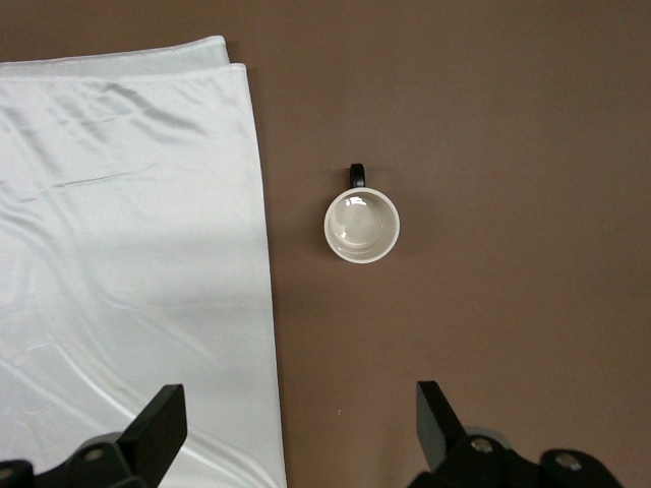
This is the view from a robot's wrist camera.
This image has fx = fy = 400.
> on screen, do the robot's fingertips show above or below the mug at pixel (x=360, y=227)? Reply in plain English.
In the photo, the robot's fingertips are below the mug at pixel (x=360, y=227).
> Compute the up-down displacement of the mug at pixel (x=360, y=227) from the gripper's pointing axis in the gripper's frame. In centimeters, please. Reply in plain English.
Just 3.9 centimeters up.
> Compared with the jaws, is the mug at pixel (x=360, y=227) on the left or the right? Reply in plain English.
My answer: right.
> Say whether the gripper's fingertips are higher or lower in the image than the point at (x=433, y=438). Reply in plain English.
In the image, the gripper's fingertips appear higher than the point at (x=433, y=438).
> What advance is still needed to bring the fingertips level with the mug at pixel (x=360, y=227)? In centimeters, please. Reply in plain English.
Roughly 41.4 centimeters ahead of the tips.
